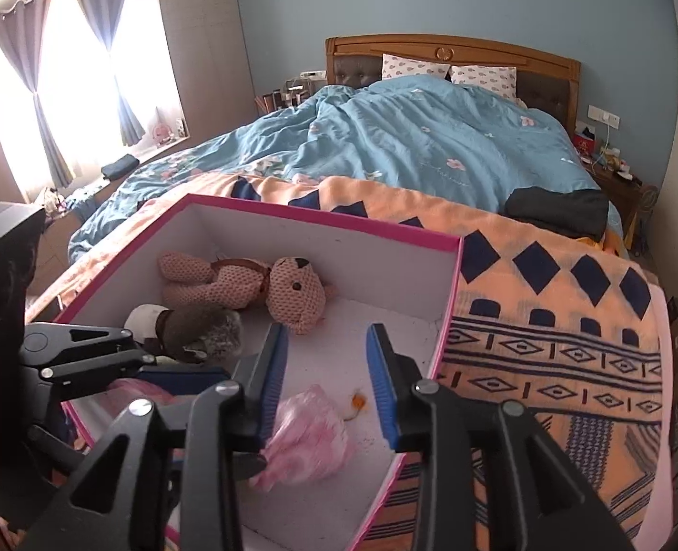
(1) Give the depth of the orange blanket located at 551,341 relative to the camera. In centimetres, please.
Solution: 22.6 cm.
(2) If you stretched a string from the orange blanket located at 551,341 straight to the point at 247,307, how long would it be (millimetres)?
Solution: 295 mm.
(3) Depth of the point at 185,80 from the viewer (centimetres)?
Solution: 173.6 cm.
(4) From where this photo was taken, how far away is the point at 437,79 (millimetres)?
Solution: 1234 mm.
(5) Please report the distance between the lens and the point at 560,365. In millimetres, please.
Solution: 208 mm.
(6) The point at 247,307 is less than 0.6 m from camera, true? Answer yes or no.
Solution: Yes.
